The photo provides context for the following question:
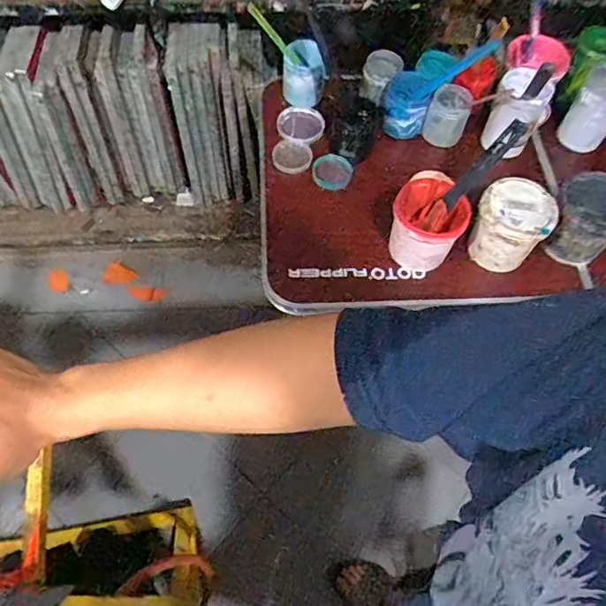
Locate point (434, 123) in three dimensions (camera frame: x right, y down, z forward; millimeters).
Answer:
(270, -369, 1128)

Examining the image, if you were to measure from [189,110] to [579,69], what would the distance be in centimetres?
92.0

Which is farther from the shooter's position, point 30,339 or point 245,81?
point 30,339

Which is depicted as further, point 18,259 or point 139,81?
point 18,259

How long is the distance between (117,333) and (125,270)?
0.681 feet

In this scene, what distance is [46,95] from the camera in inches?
53.84

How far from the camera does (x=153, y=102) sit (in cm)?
148.7

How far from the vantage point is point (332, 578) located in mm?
1325

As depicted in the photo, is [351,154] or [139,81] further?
[139,81]

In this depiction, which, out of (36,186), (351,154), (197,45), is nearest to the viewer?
(351,154)

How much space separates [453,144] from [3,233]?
137.2 centimetres

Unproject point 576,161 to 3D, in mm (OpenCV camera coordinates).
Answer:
(589, -305, 1182)

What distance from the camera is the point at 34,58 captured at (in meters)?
1.316

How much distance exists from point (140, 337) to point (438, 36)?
1300mm

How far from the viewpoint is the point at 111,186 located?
169.3 centimetres

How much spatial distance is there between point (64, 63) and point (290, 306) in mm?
880

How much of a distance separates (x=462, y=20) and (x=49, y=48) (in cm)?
107.3

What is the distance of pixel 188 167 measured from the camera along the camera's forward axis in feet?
5.471

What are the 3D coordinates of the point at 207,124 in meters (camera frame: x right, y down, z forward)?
(-0.259, -0.483, 1.481)

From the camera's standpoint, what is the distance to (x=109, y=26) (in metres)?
1.305

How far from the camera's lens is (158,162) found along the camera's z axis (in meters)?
1.671

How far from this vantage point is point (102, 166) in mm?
1625

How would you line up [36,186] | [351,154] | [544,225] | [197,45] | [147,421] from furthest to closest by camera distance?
[36,186], [197,45], [351,154], [544,225], [147,421]
